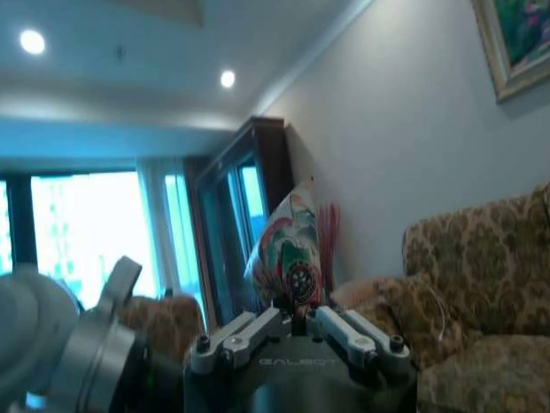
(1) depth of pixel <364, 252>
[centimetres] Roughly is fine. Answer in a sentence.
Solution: Pixel <364, 252> is at a depth of 244 centimetres.
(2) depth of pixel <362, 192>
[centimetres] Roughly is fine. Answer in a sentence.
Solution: Pixel <362, 192> is at a depth of 242 centimetres.
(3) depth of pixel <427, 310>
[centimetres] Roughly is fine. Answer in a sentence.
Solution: Pixel <427, 310> is at a depth of 143 centimetres.
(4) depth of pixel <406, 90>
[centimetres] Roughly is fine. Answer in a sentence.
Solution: Pixel <406, 90> is at a depth of 209 centimetres.
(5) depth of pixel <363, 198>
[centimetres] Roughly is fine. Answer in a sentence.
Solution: Pixel <363, 198> is at a depth of 242 centimetres.
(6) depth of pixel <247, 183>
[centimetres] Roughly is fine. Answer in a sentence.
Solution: Pixel <247, 183> is at a depth of 330 centimetres.
